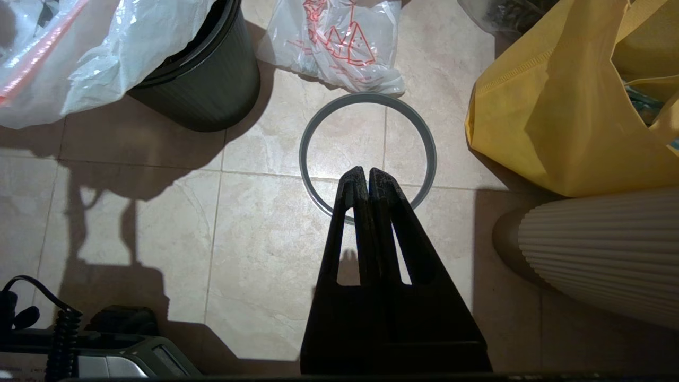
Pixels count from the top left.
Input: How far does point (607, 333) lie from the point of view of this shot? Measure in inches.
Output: Roughly 24.4in.
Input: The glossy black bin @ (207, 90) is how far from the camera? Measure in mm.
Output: Roughly 475mm.
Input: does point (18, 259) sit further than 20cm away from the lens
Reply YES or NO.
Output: YES.
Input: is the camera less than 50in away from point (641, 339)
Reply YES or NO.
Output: YES.
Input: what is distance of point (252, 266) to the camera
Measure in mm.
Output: Roughly 620mm.
